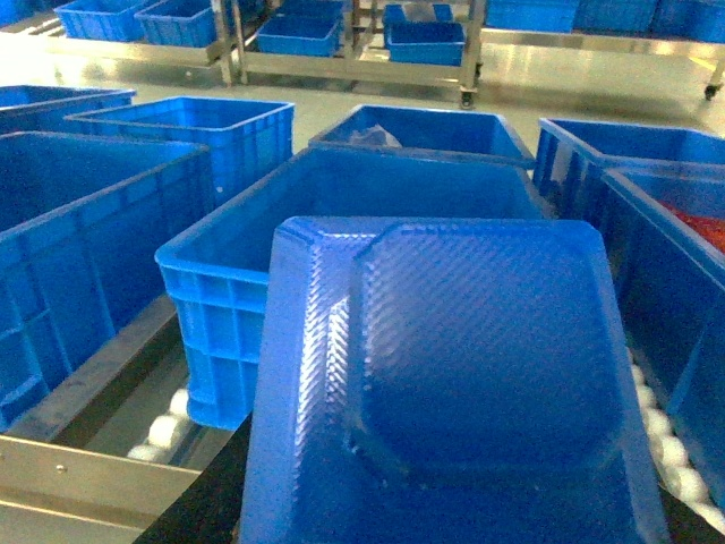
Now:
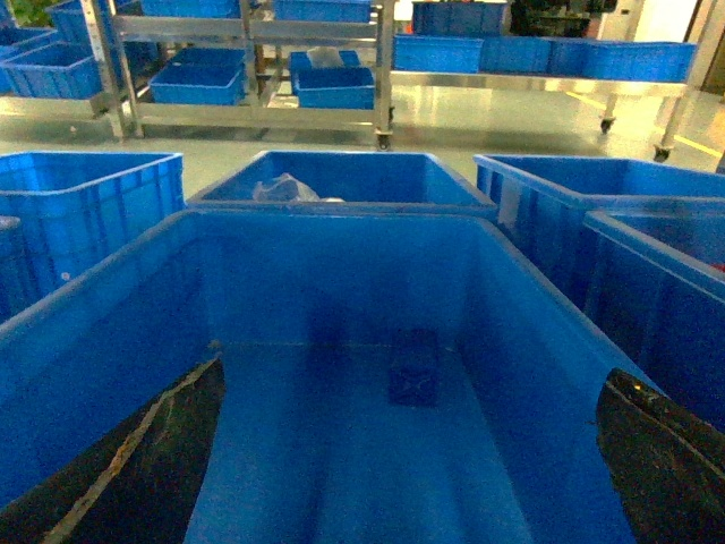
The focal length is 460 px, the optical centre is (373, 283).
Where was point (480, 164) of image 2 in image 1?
[543, 128]
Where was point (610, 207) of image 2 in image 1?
[624, 167]
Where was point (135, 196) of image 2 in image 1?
[263, 136]
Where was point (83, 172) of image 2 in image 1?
[217, 115]
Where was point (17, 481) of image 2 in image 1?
hidden
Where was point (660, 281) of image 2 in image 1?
[636, 218]
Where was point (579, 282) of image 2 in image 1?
[593, 223]
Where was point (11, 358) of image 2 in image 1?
[242, 212]
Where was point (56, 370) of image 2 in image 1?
[254, 226]
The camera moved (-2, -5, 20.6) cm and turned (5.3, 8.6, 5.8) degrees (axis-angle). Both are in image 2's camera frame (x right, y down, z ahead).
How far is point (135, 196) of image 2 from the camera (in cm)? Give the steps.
In image 1: (263, 136)
Lens distortion: small
With the camera's turn undone = (263, 136) rotated by (-5.3, -8.6, -5.8) degrees = (178, 191)
Parallax in x = 178 - 135 = 43 px
Pixels from centre = 178 - 373 = -195 px
Depth = (focal length × move right - pixels from centre × move ahead) / parallax = (460 × (-2) - (-195) × 20.6) / 43 = (-920 - (-4017)) / 43 = 3097 / 43 = 72.0 cm
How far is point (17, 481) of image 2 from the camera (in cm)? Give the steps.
In image 1: hidden, so can't triangulate
Depth by eye ≈ 23.4 cm
